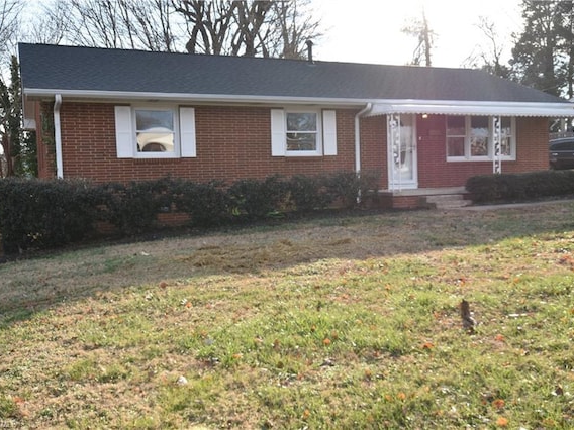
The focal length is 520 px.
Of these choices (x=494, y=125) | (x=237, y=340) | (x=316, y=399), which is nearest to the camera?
(x=316, y=399)

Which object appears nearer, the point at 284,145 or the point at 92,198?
the point at 92,198

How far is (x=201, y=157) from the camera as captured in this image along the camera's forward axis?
41.8 ft

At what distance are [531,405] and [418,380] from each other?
0.68m

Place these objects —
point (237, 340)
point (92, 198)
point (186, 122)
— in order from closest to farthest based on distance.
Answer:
point (237, 340) < point (92, 198) < point (186, 122)

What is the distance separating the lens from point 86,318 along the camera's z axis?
5022 millimetres

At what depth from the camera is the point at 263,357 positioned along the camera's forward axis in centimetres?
386

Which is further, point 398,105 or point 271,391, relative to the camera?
point 398,105

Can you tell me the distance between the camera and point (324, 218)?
11.6 m

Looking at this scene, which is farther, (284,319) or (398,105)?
(398,105)

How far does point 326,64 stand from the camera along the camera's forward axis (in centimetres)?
1715

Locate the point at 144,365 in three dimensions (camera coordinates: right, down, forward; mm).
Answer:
(-1054, 1114, 3884)

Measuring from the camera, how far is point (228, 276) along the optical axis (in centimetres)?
639

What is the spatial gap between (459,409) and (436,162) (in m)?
12.9

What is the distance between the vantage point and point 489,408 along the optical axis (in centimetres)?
301

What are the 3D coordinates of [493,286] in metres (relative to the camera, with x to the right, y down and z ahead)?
(2.08, 0.72, 5.23)

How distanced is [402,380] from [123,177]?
992cm

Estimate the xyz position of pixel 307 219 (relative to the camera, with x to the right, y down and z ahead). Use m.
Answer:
(0.46, 0.10, 11.56)

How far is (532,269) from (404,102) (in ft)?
29.9

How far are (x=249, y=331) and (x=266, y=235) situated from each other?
5278 millimetres

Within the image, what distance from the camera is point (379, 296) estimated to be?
520cm

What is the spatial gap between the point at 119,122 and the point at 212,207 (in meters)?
3.12

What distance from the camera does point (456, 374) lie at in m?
3.41
